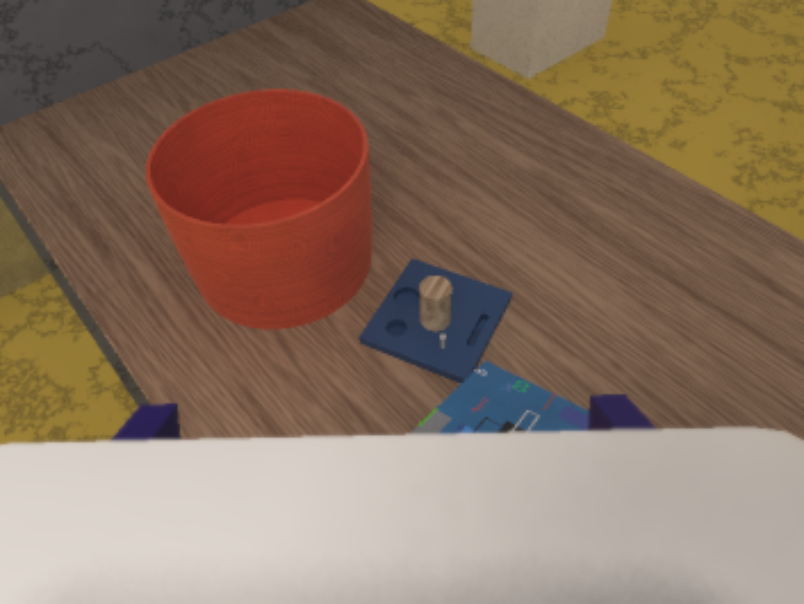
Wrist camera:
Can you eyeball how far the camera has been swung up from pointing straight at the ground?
~39°
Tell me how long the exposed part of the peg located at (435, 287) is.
~39 millimeters
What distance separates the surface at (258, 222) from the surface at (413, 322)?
~192 millimeters
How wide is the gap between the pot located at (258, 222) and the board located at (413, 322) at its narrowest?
~27 millimeters
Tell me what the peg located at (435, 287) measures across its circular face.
~25 millimeters
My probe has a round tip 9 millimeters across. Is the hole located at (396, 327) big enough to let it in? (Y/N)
Y
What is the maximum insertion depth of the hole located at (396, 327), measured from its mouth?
~8 millimeters
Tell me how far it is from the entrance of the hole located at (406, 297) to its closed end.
~7 millimeters
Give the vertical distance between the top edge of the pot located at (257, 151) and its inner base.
~116 millimeters
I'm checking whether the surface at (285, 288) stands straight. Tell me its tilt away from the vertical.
~3°
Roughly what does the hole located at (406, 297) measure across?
~22 millimeters
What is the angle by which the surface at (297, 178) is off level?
~86°
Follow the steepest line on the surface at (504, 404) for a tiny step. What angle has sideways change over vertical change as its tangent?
~64°
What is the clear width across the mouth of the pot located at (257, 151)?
~162 millimeters
